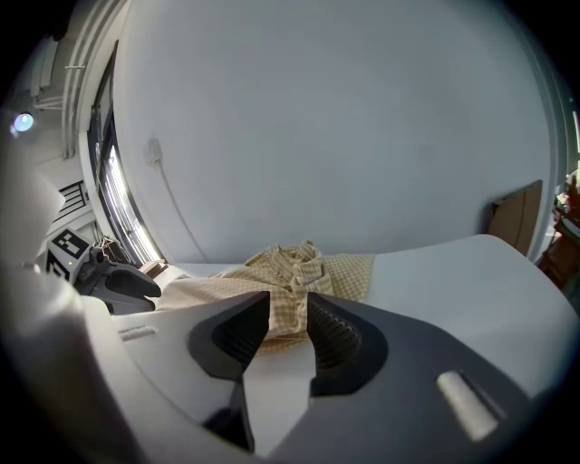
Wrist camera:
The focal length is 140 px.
Q: Roughly how far is the spot at (203,148) from the spot at (256,114) in the actual scene? (Unit: centimetres)
A: 18.7
Q: I need to know which of the spot at (354,189) and the spot at (203,148) is farther from the camera.
A: spot at (203,148)
Q: Measure the straight-line distance from the spot at (213,226) to the spot at (356,159). (Unit: centimetres)
A: 46.4
Q: Of the spot at (213,226) and the spot at (356,159), which sits deeper in the scene?
A: spot at (213,226)
